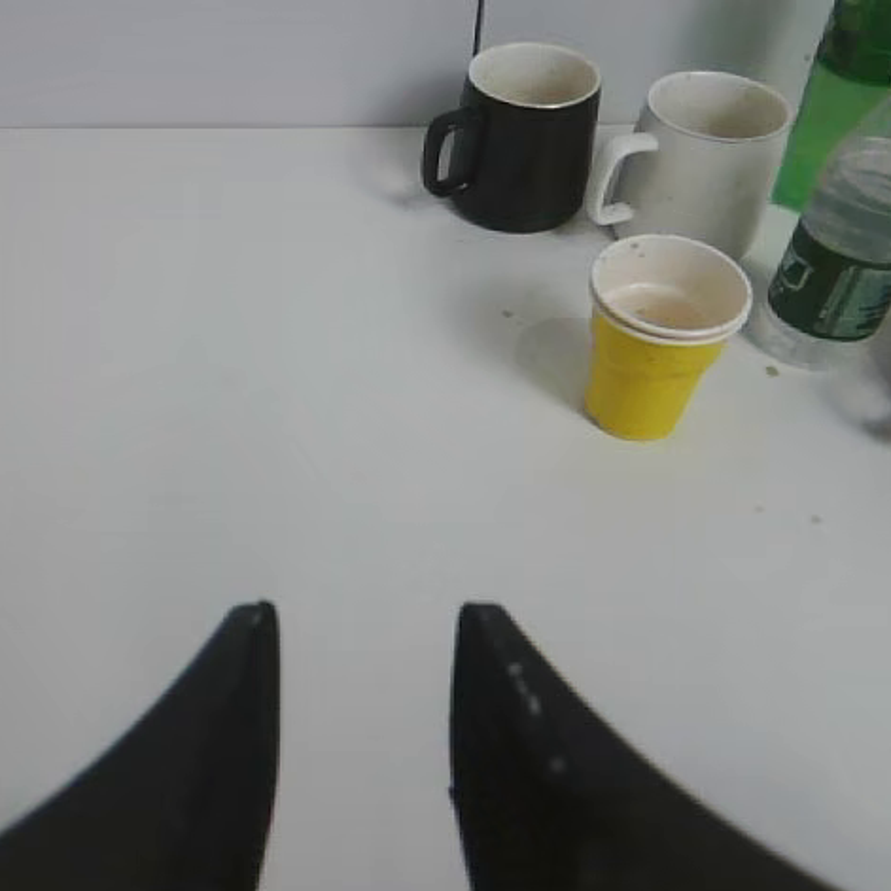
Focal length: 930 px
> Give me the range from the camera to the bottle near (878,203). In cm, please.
44.6 cm
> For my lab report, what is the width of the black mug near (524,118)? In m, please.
0.100 m
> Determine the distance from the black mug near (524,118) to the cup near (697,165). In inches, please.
4.0 in
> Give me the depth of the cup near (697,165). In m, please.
0.529 m
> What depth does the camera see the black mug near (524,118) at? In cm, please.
54.8 cm
